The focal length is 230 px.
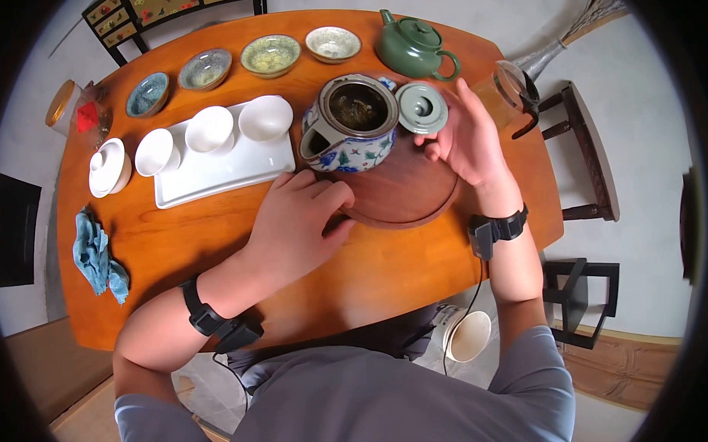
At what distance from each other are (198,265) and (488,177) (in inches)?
15.38

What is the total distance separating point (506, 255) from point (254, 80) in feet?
1.542

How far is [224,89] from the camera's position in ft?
0.933

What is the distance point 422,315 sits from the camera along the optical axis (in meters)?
0.525

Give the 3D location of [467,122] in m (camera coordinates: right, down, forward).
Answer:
(0.142, -0.123, 0.247)

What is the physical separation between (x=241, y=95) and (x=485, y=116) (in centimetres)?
33.8

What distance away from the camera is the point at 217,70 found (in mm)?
267

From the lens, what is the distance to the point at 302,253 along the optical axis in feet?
0.728

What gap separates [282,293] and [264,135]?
19.8cm

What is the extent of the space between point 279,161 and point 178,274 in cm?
20.9

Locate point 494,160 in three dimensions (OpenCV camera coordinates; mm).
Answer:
(169, -73, 236)

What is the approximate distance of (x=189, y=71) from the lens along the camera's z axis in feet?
0.783

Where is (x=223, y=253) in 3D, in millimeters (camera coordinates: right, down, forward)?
(-165, 41, 262)

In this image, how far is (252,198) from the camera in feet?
0.926

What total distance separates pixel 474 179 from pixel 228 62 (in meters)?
0.387

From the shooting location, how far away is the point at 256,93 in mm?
294

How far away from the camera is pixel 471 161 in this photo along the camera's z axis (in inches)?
10.19

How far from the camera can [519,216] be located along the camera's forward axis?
0.264 meters
